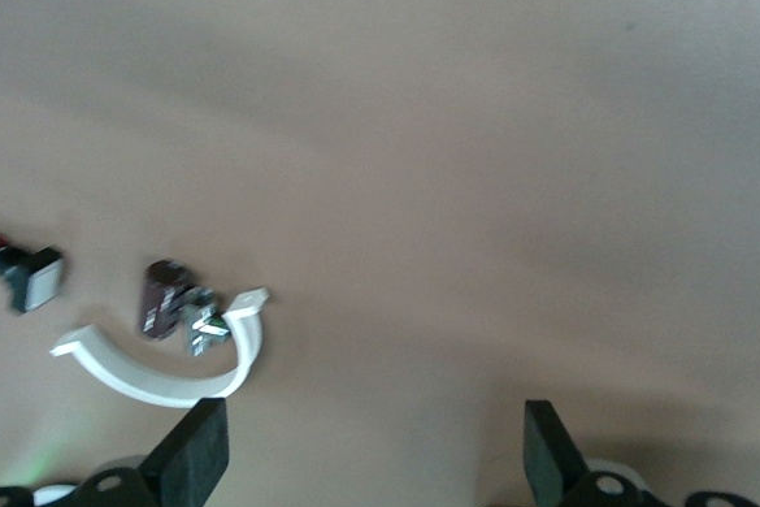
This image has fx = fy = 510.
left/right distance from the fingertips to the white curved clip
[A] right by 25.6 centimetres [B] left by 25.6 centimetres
B
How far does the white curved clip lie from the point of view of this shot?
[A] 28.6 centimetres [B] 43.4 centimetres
B
